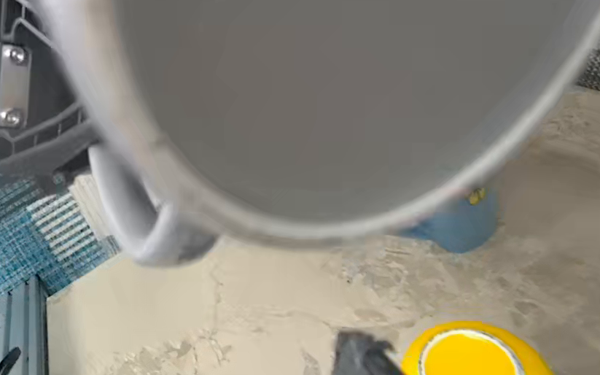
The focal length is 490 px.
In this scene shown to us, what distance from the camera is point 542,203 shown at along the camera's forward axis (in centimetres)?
56.2

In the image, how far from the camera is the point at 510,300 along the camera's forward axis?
1.630 ft

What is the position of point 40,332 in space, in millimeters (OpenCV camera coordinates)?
(-343, 186, 635)

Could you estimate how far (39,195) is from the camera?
2.264 feet

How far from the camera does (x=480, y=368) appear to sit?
13.44 inches

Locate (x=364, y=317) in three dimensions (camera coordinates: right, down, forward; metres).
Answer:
(0.049, 0.106, 0.519)

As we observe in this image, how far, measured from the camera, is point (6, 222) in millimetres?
680

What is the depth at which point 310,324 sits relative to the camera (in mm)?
532

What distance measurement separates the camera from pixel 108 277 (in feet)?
2.21

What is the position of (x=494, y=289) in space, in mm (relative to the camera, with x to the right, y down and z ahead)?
(152, 73, 507)

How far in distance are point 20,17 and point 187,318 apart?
1.541 ft

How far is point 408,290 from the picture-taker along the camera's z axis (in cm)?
52.9

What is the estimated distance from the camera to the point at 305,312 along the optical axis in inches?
21.35
